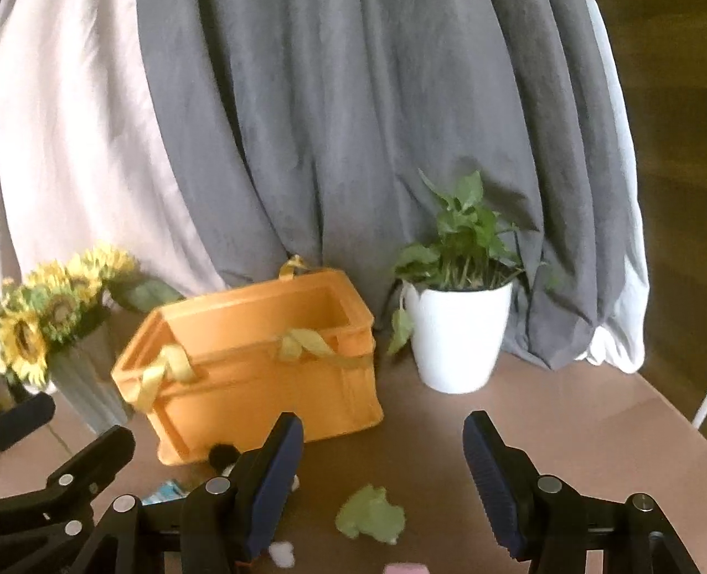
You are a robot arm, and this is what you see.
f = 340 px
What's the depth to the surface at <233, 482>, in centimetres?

Maybe 7.2 cm.

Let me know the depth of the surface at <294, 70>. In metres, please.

Close to 0.412 m.

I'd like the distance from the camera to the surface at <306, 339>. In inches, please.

Close to 11.9 in.

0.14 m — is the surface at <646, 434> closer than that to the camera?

nope

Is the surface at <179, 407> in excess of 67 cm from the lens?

nope

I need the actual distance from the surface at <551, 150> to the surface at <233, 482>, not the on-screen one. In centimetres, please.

Straight line: 44.7 cm.

